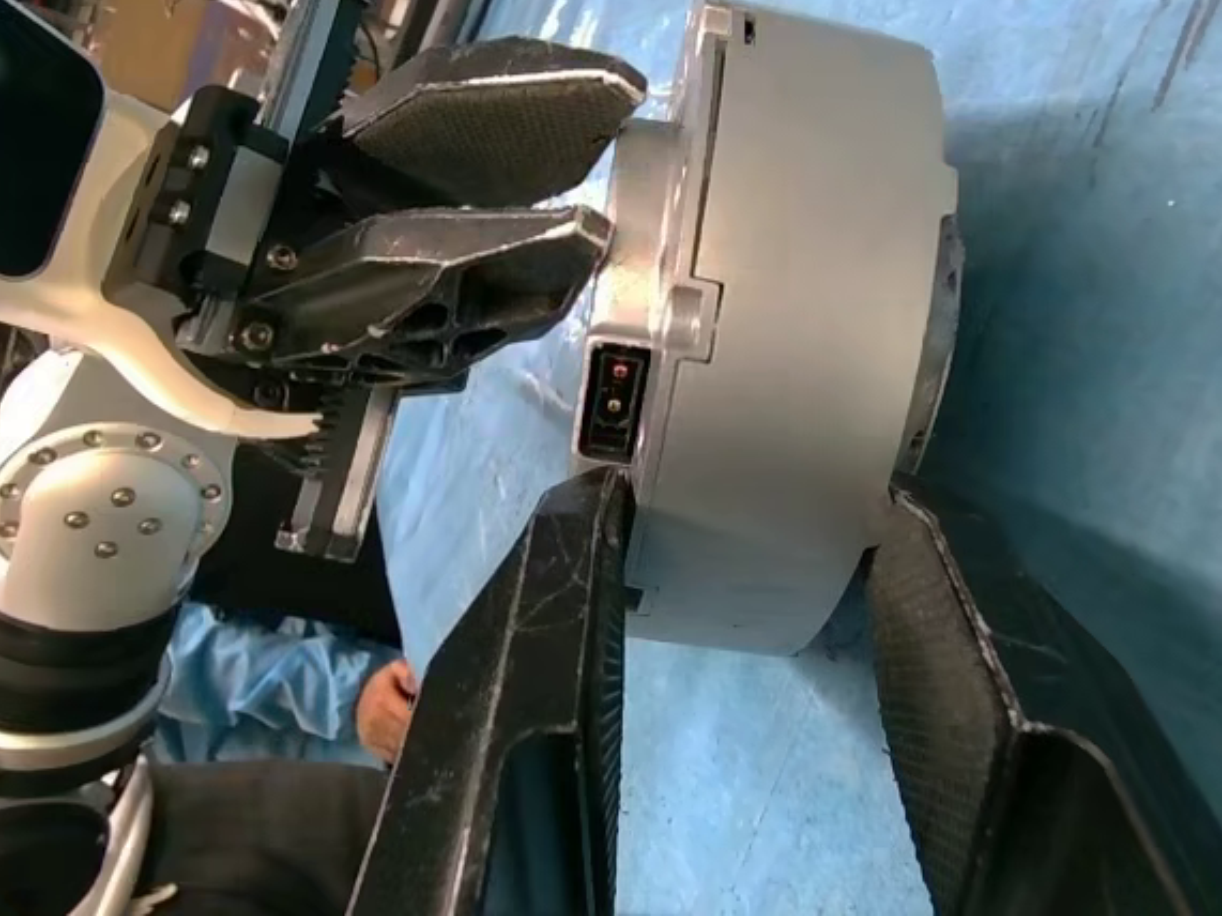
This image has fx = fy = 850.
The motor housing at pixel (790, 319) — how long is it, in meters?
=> about 0.076 m
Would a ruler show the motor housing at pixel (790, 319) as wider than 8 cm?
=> no
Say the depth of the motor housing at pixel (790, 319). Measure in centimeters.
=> about 8.5 cm
